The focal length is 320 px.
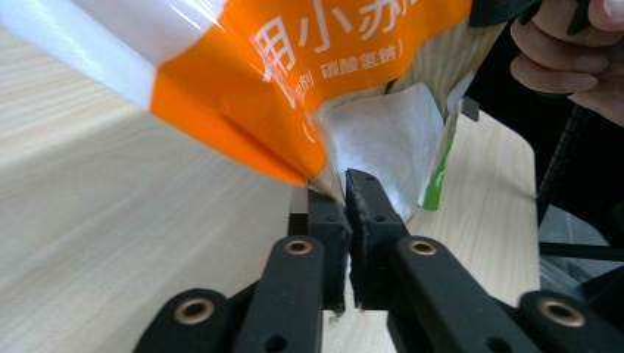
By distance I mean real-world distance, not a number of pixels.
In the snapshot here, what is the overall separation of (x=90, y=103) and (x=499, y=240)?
28.3 centimetres

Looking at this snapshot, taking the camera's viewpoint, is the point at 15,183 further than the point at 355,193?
Yes

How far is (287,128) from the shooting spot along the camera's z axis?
74 mm

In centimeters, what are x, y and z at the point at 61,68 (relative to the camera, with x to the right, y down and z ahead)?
(-15.1, -6.5, 19.1)

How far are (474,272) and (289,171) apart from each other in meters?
0.173

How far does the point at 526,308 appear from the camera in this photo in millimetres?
55

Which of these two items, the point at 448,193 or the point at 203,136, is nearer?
the point at 203,136

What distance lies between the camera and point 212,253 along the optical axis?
0.151 metres

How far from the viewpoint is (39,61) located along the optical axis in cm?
18.9

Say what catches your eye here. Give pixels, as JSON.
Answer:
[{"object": "pouch", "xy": [295, 88]}]

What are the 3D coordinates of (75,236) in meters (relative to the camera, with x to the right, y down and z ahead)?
(-0.100, 0.025, 0.135)

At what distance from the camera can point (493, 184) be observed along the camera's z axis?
0.912ft

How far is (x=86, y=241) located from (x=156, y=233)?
0.027 meters

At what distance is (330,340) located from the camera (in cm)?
14.4

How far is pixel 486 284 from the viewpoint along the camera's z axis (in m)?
0.200

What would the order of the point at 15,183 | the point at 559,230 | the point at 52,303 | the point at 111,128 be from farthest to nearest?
the point at 559,230 → the point at 111,128 → the point at 15,183 → the point at 52,303

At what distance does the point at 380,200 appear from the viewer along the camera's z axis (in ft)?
0.296

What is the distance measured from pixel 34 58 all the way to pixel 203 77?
0.201 meters
